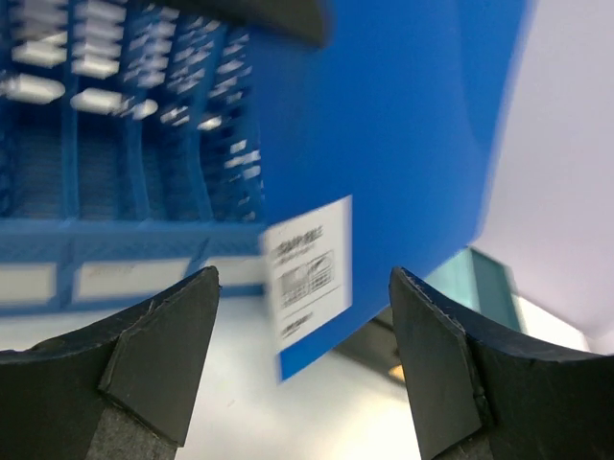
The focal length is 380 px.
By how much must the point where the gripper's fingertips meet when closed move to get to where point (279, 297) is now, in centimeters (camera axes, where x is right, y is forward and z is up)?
(-1.1, 2.9, -1.4)

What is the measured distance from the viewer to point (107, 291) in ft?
1.105

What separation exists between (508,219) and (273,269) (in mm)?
601

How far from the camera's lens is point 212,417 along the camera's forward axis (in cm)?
34.2

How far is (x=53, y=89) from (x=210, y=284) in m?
0.434

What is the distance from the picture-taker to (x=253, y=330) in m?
0.419

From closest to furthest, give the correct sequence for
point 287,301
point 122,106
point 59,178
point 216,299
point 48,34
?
point 216,299, point 287,301, point 48,34, point 59,178, point 122,106

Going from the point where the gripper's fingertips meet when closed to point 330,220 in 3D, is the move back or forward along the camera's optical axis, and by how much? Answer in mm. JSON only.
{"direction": "forward", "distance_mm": 40}

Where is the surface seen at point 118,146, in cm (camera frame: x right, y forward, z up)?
(-25.9, 49.2, 10.8)

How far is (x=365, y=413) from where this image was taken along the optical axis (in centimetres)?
41.5

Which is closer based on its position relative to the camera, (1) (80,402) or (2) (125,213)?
(1) (80,402)

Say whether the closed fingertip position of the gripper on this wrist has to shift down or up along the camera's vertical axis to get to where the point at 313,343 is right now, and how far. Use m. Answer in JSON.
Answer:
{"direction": "down", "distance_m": 0.046}

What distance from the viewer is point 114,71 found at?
1.442 feet

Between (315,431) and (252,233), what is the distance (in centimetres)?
21.0

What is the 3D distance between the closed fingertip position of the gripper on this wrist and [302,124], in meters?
0.064

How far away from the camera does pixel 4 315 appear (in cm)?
31.4

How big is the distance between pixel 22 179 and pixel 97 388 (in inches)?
17.47

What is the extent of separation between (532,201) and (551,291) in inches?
8.58

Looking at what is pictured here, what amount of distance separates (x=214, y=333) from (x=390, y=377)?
0.217m

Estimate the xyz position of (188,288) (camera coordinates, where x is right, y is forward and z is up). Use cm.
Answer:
(-3.9, 11.6, -1.9)

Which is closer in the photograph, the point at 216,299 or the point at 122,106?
the point at 216,299

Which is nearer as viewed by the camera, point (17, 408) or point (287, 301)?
point (17, 408)

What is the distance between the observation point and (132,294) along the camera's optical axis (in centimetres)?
35.6

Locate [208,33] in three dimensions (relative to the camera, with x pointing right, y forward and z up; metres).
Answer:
(-0.124, 0.437, 0.228)

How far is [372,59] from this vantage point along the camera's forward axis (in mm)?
178

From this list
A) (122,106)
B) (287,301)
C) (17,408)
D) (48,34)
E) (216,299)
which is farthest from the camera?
(122,106)

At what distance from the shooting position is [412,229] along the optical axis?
25.1 cm
